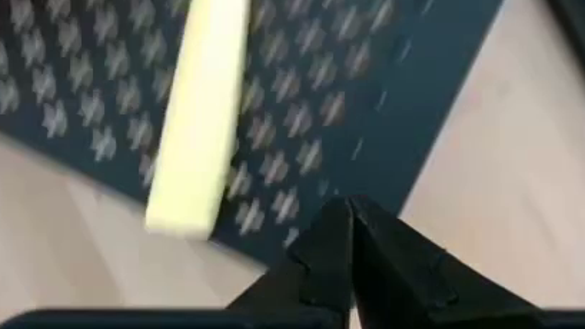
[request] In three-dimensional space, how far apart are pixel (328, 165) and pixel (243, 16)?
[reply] 47 millimetres
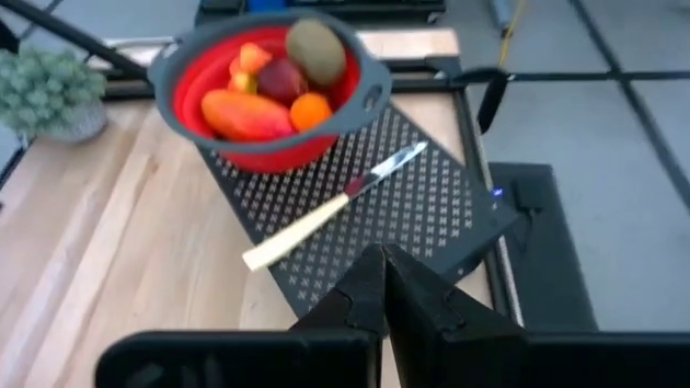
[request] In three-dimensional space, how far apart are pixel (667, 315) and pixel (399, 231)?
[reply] 1434 millimetres
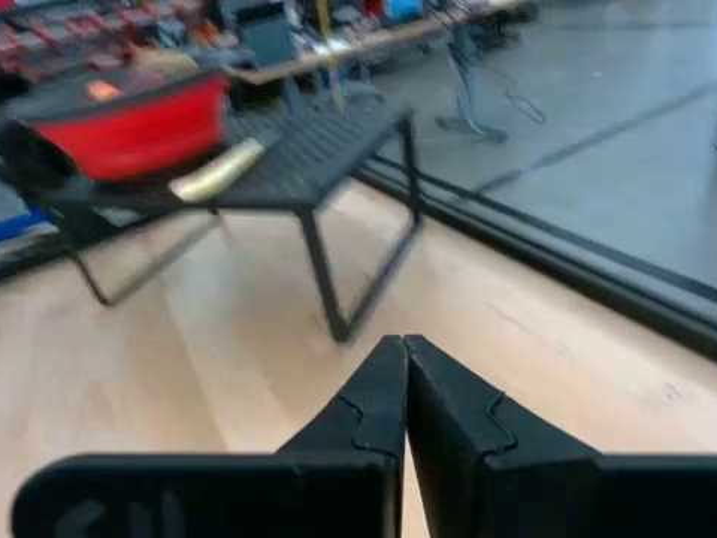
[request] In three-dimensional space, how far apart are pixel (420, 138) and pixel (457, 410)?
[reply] 3449 millimetres
